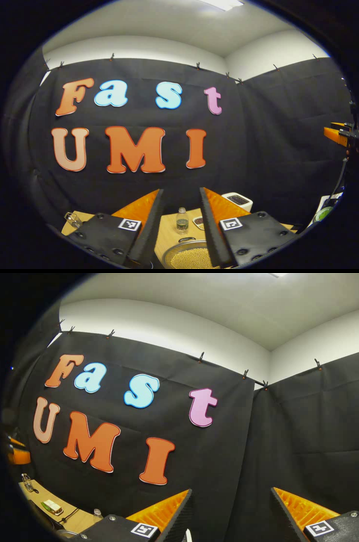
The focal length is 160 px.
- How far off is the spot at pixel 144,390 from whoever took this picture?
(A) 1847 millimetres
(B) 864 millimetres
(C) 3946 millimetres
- B
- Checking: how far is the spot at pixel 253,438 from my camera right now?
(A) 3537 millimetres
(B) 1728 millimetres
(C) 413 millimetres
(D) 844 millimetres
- D
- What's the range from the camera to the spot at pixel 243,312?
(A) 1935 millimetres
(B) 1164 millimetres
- A
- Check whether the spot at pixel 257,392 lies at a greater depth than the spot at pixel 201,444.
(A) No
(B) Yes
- B
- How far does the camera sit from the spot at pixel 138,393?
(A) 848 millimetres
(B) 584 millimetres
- A
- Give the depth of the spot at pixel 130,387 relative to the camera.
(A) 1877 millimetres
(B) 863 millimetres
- B
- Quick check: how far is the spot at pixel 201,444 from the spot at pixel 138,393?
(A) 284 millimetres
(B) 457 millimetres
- B
